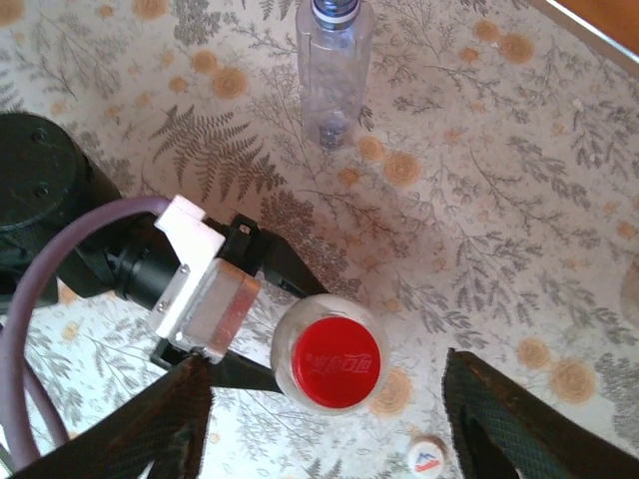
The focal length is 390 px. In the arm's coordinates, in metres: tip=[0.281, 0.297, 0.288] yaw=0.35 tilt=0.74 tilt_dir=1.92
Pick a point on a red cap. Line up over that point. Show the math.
Red cap: pixel (338, 365)
Going straight down, the gripper lands at: (328, 368)
Error right in the picture: about 0.003 m
Error up in the picture: about 0.000 m
Picture right, in the arm's axes = (cos(yaw), sin(yaw)) = (cos(0.35), sin(0.35)) = (0.939, 0.343)
Picture up, in the arm's axes = (-sin(yaw), cos(yaw)) = (-0.343, 0.939)
Move = error right * picture right + error up * picture up = 0.003 * (0.939, 0.343) + 0.000 * (-0.343, 0.939) = (0.003, 0.001) m
Target = tip + move = (0.281, 0.297) + (0.003, 0.001) = (0.284, 0.298) m
Distance to move = sqrt(0.003^2 + 0.001^2) = 0.003 m
Lined up before the move (within 0.02 m)? 0.003 < 0.02, so yes
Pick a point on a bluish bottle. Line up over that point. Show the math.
Bluish bottle: pixel (333, 70)
Going straight down, the gripper lands at: (328, 368)
Error right in the picture: about 0.008 m
Error up in the picture: about 0.207 m
Picture right, in the arm's axes = (cos(yaw), sin(yaw)) = (cos(0.35), sin(0.35)) = (0.939, 0.343)
Picture up, in the arm's axes = (-sin(yaw), cos(yaw)) = (-0.343, 0.939)
Move = error right * picture right + error up * picture up = 0.008 * (0.939, 0.343) + 0.207 * (-0.343, 0.939) = (-0.063, 0.197) m
Target = tip + move = (0.281, 0.297) + (-0.063, 0.197) = (0.218, 0.494) m
Distance to move = sqrt((-0.063)^2 + 0.197^2) = 0.207 m
Lined up before the move (within 0.02 m)? 0.207 >= 0.02, so no
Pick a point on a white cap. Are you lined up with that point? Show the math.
White cap: pixel (427, 456)
Going straight down, the gripper lands at: (328, 368)
Error right in the picture: about 0.085 m
Error up in the picture: about -0.085 m
Picture right, in the arm's axes = (cos(yaw), sin(yaw)) = (cos(0.35), sin(0.35)) = (0.939, 0.343)
Picture up, in the arm's axes = (-sin(yaw), cos(yaw)) = (-0.343, 0.939)
Move = error right * picture right + error up * picture up = 0.085 * (0.939, 0.343) + (-0.085) * (-0.343, 0.939) = (0.109, -0.051) m
Target = tip + move = (0.281, 0.297) + (0.109, -0.051) = (0.390, 0.246) m
Distance to move = sqrt(0.109^2 + (-0.051)^2) = 0.120 m
Lined up (within 0.02 m)? 0.120 >= 0.02, so no
